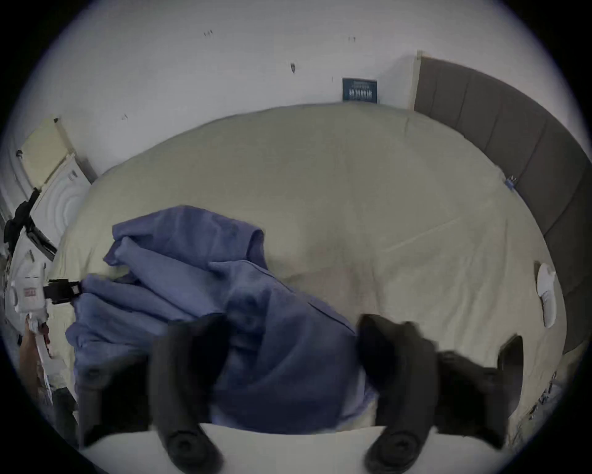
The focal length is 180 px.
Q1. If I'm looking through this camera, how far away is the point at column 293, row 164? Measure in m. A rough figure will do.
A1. Approx. 0.31 metres

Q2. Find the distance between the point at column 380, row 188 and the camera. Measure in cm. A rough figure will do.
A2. Approx. 25 centimetres

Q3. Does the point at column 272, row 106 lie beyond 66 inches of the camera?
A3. No

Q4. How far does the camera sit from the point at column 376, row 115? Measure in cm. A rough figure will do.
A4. Approx. 48 centimetres

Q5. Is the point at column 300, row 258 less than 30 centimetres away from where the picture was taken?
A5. Yes

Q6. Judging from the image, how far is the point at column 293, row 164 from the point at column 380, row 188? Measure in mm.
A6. Approx. 165 millimetres

